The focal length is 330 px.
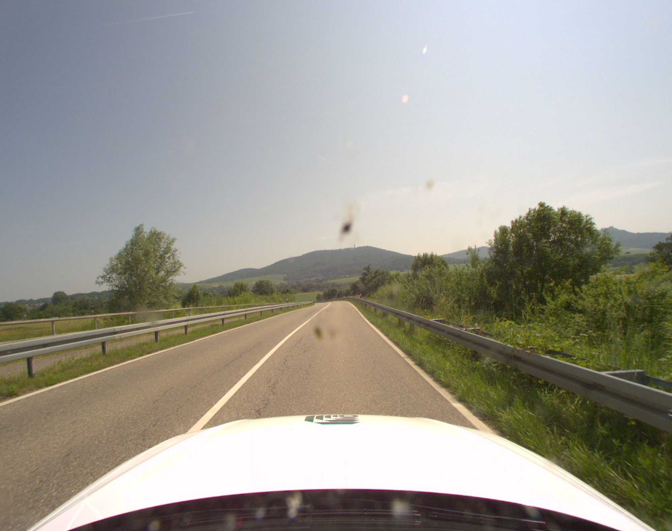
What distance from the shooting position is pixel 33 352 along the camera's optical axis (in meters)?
5.70

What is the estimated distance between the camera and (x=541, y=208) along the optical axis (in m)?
12.6

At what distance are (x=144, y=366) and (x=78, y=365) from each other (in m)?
1.51

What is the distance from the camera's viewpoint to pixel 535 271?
38.9 feet

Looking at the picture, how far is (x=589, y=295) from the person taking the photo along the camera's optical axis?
889cm

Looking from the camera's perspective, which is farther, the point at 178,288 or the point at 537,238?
the point at 178,288

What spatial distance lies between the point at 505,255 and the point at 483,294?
2.12 metres

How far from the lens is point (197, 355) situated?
762 centimetres

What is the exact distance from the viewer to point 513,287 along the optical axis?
12.6 metres

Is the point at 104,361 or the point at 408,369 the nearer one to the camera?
the point at 408,369

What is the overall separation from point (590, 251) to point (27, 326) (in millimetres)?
19128

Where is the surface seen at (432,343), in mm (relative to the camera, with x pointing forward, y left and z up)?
(7433, -2193, -1770)

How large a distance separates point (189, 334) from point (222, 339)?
179cm

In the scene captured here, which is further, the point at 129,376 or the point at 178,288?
the point at 178,288

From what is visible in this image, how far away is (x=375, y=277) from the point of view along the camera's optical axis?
165 ft

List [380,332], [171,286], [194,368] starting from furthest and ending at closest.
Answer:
[171,286] > [380,332] > [194,368]

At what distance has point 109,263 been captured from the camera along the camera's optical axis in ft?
86.6

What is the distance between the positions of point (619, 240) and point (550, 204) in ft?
8.11

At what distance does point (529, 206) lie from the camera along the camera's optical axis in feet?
40.6

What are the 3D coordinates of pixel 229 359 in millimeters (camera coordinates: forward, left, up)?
(7048, 2366, -2063)

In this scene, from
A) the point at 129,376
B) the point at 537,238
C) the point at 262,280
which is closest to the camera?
the point at 129,376

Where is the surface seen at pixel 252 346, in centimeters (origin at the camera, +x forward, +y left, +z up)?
(885, 232, -222)

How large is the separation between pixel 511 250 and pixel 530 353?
9.27m
